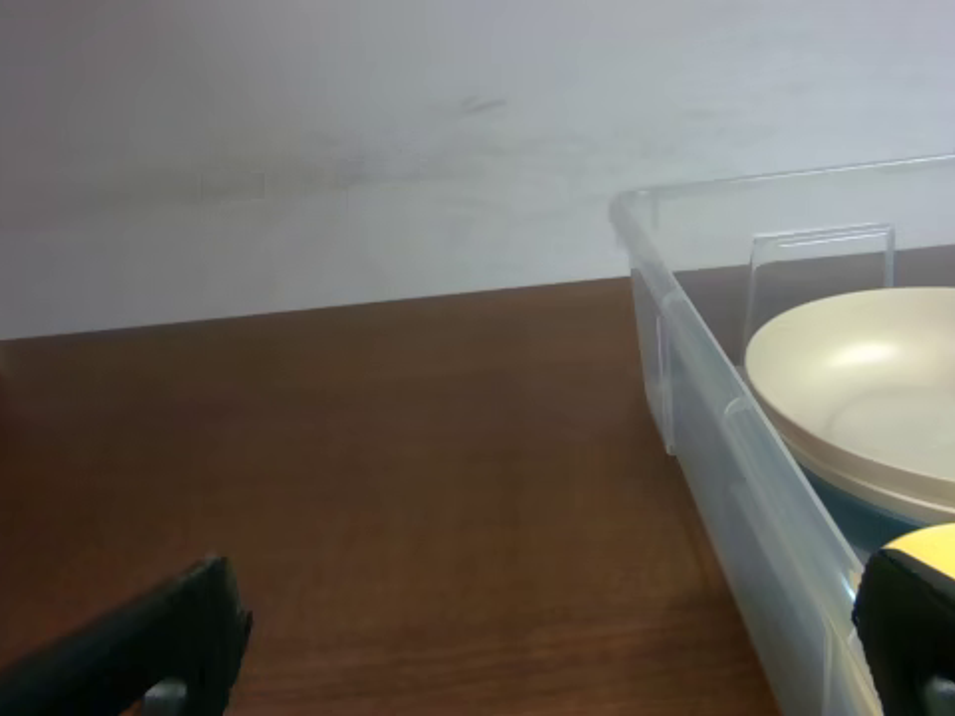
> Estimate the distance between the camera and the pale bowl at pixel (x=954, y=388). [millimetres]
The camera is 375 mm from the pale bowl at pixel (x=954, y=388).
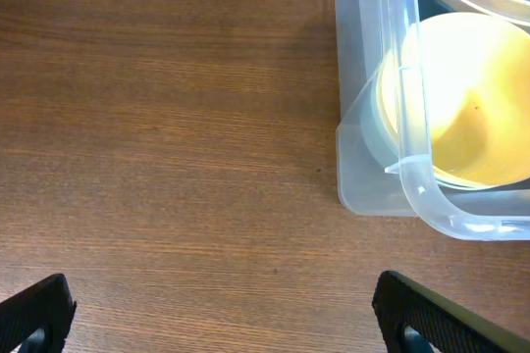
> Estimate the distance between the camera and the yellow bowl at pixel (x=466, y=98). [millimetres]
The camera is 248 mm from the yellow bowl at pixel (x=466, y=98).
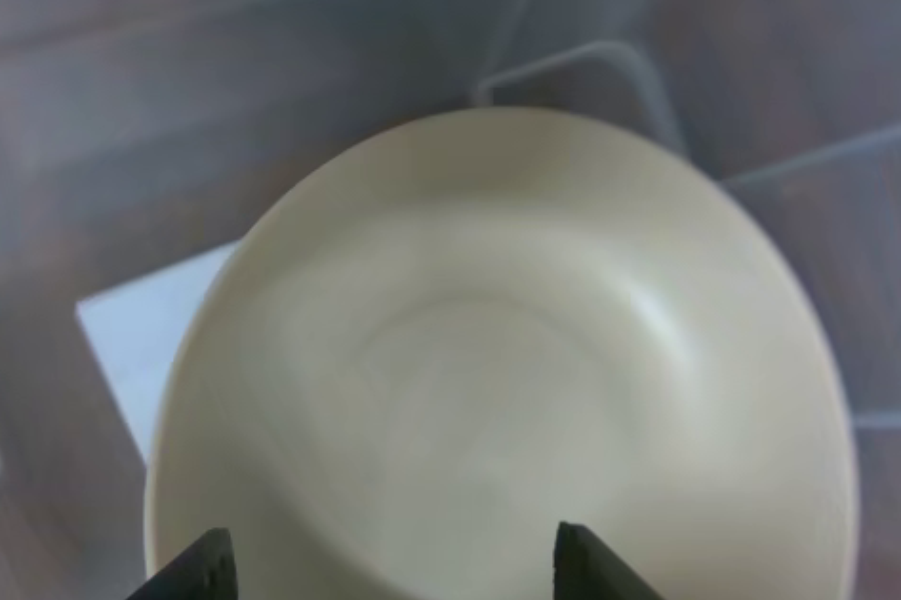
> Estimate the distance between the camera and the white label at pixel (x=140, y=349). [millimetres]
The camera is 217 mm from the white label at pixel (x=140, y=349).
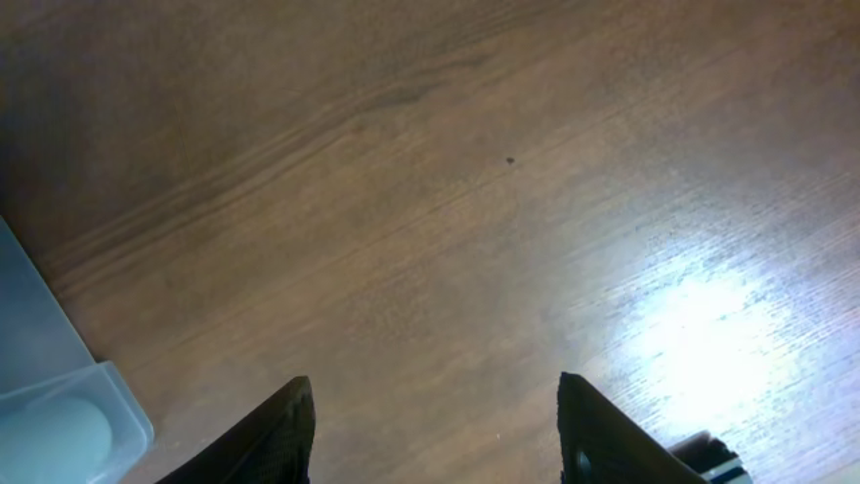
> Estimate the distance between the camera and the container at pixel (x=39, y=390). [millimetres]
The camera is 321 mm from the container at pixel (x=39, y=390).
